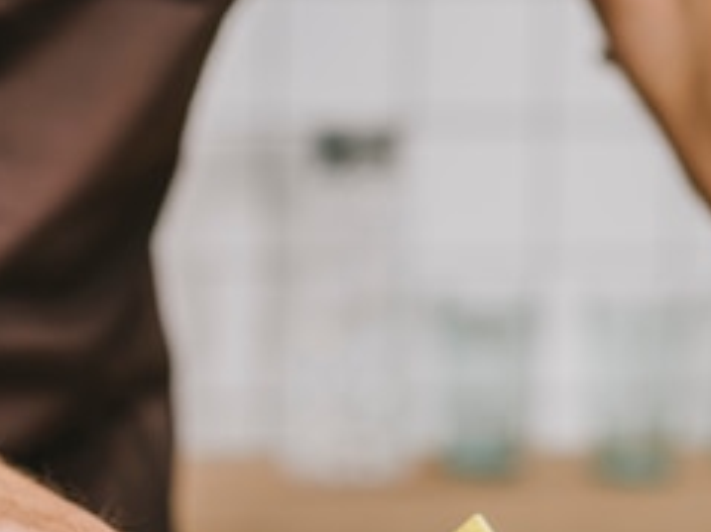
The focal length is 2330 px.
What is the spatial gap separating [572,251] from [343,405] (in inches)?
13.1

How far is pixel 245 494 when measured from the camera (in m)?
2.16

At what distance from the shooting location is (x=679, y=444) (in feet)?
7.72

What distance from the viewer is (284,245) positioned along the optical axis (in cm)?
233

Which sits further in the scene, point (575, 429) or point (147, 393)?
point (575, 429)

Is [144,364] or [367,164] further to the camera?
[367,164]

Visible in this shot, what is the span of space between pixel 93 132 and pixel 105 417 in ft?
0.62

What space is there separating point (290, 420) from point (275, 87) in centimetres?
33

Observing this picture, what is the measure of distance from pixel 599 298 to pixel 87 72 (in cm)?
123

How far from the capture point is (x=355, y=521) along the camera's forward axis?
208cm

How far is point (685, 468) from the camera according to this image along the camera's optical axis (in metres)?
2.26

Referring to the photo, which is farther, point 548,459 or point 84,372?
point 548,459

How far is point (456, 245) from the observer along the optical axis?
2.38 m

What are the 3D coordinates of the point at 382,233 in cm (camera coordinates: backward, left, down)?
(-229, -3, -3)

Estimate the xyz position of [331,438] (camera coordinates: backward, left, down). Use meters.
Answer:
(-2.21, 0.02, 0.16)

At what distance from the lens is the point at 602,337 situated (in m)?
2.34

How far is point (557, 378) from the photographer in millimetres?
2391

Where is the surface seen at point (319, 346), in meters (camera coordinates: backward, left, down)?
(-2.28, 0.03, 0.08)

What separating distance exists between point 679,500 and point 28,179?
1104 millimetres

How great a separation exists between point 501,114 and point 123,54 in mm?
1211

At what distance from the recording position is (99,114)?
119 centimetres
